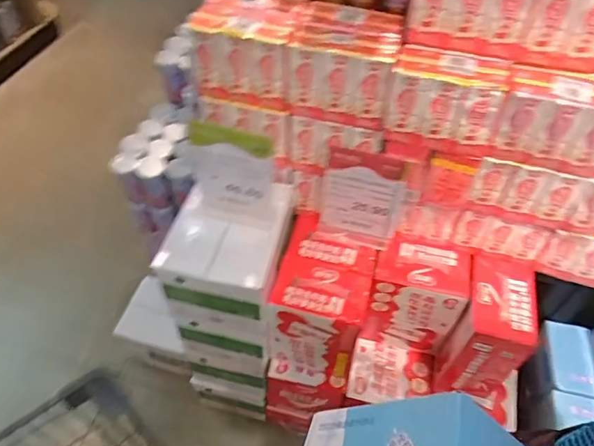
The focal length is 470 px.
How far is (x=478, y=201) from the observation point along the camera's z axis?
0.859 m

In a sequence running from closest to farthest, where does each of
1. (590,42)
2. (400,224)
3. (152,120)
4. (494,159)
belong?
(590,42)
(494,159)
(400,224)
(152,120)

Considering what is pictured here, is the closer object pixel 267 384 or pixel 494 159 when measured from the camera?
pixel 494 159

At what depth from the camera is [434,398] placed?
0.299m

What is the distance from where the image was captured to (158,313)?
4.406ft

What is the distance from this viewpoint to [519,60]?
2.354ft

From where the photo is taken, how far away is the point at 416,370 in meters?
1.104

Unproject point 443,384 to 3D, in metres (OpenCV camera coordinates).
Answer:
(0.325, 0.358, 1.043)

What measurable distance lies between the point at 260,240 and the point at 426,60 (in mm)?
412

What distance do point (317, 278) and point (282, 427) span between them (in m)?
0.650

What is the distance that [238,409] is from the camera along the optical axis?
4.473ft

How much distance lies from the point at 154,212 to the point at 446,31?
79.1cm

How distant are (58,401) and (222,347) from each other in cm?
46.5

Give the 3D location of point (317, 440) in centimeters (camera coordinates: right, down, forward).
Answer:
(1.6, 16.5, 35.7)

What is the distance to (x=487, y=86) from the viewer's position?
0.691 m

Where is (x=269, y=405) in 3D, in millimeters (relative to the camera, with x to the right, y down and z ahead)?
(-71, 480, 1238)

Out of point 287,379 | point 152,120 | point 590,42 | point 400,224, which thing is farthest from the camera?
point 152,120

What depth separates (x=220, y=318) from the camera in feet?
3.020

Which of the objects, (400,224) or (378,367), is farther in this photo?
(378,367)

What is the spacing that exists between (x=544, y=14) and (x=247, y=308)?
0.666m

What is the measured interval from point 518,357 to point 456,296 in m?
0.159

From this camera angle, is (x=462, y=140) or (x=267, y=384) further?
(x=267, y=384)

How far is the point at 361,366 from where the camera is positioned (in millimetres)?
1119
